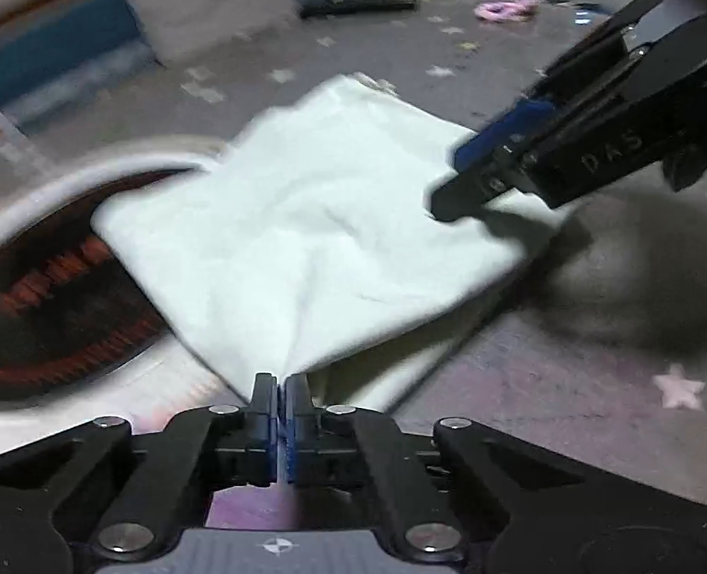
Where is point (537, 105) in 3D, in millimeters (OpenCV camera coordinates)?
(82, -77, 211)

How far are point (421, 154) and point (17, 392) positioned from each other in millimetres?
242

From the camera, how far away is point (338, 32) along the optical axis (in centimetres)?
55.6

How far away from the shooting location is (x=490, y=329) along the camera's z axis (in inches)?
8.29

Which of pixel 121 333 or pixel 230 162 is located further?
pixel 230 162

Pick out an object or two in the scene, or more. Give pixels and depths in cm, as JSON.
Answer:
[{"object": "garment", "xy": [319, 213], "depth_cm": 24.6}]

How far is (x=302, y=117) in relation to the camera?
320 mm

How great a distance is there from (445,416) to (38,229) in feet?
1.074

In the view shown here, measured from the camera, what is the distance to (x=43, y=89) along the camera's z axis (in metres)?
1.520

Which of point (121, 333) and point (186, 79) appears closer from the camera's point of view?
point (121, 333)

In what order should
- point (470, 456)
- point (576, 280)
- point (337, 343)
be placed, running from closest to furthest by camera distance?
point (470, 456) → point (337, 343) → point (576, 280)

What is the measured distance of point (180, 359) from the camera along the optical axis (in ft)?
0.724

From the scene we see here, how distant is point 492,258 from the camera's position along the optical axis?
204 mm

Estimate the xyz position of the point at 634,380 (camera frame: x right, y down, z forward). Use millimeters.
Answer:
(108, 36, 179)

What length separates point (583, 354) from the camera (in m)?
0.193

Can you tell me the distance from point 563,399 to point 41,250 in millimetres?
335

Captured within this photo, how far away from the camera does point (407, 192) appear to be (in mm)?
244

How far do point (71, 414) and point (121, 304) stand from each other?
7.6 centimetres
